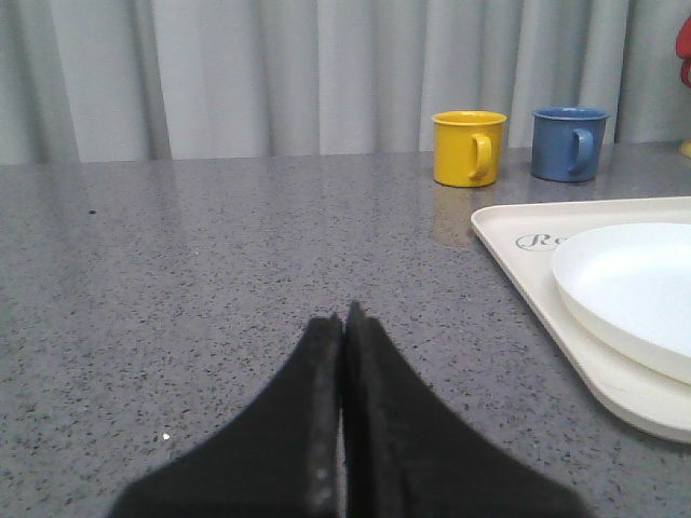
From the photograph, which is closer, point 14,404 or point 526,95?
point 14,404

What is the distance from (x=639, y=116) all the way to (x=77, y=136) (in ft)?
2.444

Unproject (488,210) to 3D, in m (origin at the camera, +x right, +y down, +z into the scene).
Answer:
(0.120, -0.020, 0.445)

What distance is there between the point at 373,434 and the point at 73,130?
2.384 ft

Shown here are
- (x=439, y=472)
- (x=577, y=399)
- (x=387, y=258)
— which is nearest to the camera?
(x=439, y=472)

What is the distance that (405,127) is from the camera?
2.353ft

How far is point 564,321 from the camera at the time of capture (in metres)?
0.298

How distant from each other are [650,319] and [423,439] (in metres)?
0.277

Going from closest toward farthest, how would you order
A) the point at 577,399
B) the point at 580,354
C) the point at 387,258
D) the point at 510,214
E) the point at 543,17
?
the point at 577,399
the point at 580,354
the point at 387,258
the point at 510,214
the point at 543,17

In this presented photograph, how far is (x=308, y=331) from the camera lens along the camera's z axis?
112mm

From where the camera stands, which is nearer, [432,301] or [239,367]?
[239,367]

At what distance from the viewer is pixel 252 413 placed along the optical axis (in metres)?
0.078

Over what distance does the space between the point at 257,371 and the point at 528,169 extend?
1.494 ft

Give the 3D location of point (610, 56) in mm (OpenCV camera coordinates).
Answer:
(337, -228, 682)

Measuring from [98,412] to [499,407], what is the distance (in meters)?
0.180

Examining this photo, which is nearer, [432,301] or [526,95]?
[432,301]

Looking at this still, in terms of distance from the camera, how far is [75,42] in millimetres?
645

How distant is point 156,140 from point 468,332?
1.844 feet

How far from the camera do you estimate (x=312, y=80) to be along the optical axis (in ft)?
2.253

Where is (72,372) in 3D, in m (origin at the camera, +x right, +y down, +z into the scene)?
(-0.139, 0.070, 0.272)

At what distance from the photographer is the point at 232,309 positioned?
0.327 m

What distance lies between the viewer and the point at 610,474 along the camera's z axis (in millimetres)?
200

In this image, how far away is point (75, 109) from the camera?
67.4cm
